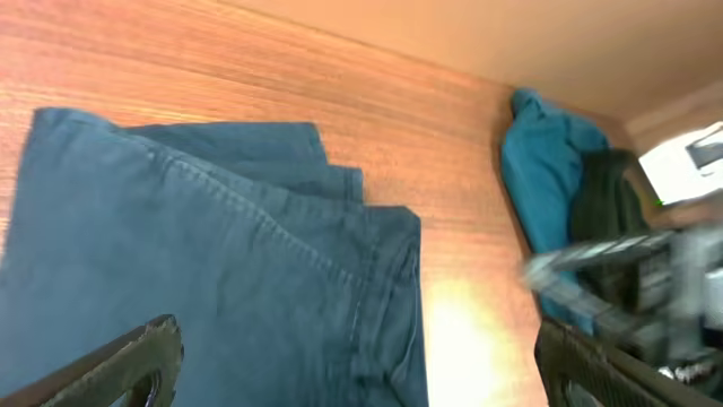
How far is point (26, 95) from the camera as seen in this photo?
0.246m

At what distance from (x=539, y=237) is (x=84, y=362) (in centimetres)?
42.8

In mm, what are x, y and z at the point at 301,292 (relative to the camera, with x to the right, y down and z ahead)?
(-47, 66, 278)

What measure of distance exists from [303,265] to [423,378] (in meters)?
0.132

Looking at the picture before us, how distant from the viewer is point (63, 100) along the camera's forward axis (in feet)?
0.838

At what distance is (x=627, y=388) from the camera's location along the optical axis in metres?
0.064

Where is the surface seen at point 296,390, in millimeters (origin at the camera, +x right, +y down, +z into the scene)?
(-45, 126, 247)

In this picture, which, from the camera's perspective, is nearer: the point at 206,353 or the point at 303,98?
the point at 206,353

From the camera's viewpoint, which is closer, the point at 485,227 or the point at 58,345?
the point at 58,345

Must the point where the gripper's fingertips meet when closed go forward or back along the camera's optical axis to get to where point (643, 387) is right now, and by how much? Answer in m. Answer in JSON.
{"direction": "back", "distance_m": 0.034}

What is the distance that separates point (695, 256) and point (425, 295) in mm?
194

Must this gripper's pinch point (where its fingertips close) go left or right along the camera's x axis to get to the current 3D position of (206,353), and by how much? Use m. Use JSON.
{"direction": "left", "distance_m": 0.099}

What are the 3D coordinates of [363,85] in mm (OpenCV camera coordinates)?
(1, -132, 405)

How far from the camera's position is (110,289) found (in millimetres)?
223

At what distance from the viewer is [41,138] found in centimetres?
23.9

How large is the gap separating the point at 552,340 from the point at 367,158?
11.41 inches

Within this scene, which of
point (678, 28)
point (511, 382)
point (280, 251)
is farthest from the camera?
point (678, 28)

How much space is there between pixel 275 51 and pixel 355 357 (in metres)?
0.294

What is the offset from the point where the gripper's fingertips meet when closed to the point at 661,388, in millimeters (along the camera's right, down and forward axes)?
(50, -3, -35)

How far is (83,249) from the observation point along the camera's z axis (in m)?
0.225

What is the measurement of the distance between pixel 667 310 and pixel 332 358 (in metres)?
0.202

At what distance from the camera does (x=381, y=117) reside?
39.7cm

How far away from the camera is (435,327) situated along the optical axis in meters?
0.319

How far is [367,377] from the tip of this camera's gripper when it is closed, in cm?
20.2

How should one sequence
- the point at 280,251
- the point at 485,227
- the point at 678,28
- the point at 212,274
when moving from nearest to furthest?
the point at 212,274 → the point at 280,251 → the point at 485,227 → the point at 678,28

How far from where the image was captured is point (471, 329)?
0.337m
